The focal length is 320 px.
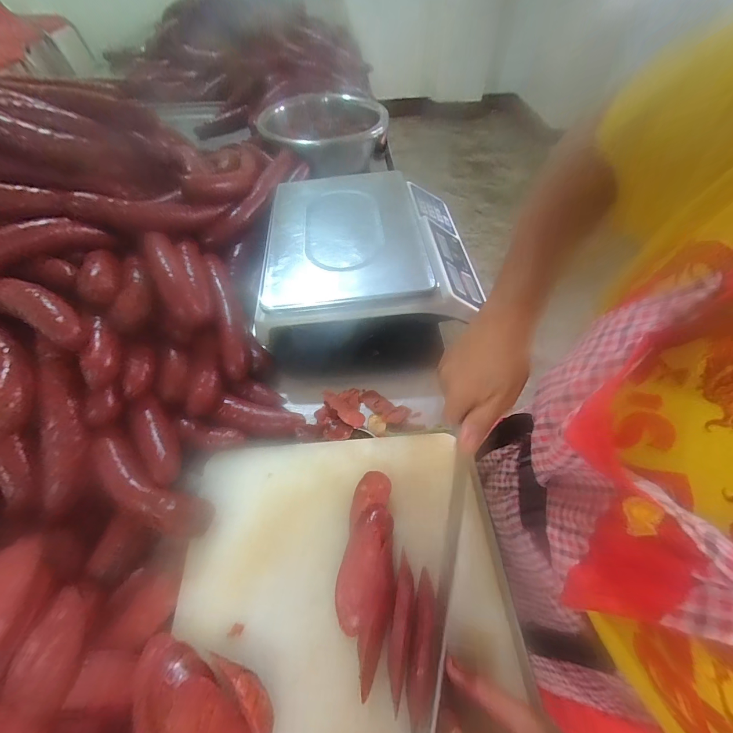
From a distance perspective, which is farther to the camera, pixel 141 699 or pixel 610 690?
pixel 610 690

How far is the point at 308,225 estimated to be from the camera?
50.6 cm

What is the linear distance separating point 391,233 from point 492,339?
0.851 feet

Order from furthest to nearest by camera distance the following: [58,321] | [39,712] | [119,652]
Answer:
[58,321] > [119,652] > [39,712]

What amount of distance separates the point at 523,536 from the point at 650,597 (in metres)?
0.142

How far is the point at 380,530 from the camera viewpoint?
1.000 feet

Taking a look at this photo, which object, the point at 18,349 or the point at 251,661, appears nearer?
the point at 251,661

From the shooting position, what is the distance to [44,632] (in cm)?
25.4

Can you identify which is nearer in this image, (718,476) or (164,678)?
(718,476)

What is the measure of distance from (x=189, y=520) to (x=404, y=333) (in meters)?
0.362

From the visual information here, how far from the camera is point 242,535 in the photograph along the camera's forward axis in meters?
0.327

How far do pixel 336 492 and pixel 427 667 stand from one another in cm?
16.1

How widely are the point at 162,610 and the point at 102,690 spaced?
0.197ft

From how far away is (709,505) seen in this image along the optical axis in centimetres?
15.2

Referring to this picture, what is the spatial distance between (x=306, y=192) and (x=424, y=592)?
603mm

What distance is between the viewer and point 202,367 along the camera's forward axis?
1.358 feet

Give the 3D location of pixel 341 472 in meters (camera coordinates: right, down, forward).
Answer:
(-0.028, 0.118, 0.363)

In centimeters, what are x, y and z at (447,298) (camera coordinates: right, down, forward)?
(10.6, -8.9, 42.2)

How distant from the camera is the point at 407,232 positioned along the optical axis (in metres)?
0.464

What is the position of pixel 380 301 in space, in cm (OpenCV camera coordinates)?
(1.8, -8.3, 41.5)

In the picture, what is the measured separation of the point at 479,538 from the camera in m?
0.331

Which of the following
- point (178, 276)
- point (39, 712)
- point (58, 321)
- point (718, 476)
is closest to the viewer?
point (718, 476)

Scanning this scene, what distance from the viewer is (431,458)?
36.7cm
